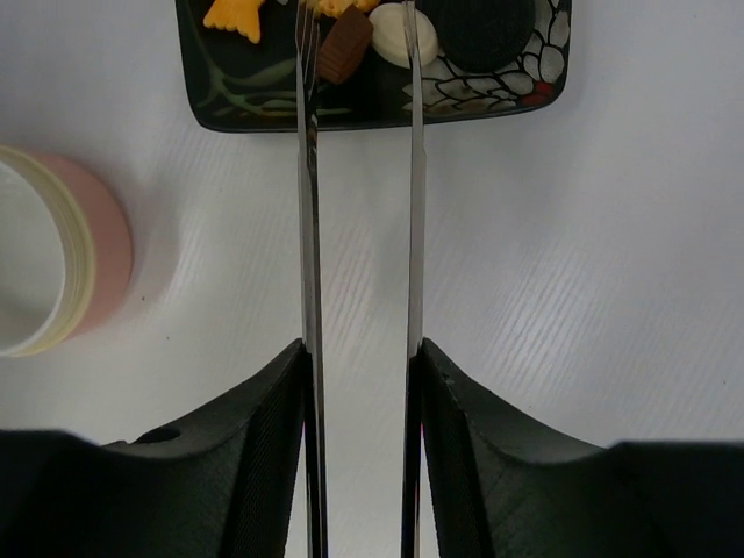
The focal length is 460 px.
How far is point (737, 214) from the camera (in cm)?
24.1
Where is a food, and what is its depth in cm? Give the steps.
Position in the image: (344, 47)
Opposite edges: (327, 35), (363, 55)
Size in the image = √((363 - 327)² + (55 - 35)²) = 41 px
Actual size ≈ 2.0 cm
Distance from the camera = focal length × actual size / size in the image = 460 × 2.0 / 41 = 22.4 cm
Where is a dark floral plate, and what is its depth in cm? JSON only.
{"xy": [238, 80], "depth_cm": 24.0}
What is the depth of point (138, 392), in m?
0.297
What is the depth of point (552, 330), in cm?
26.1
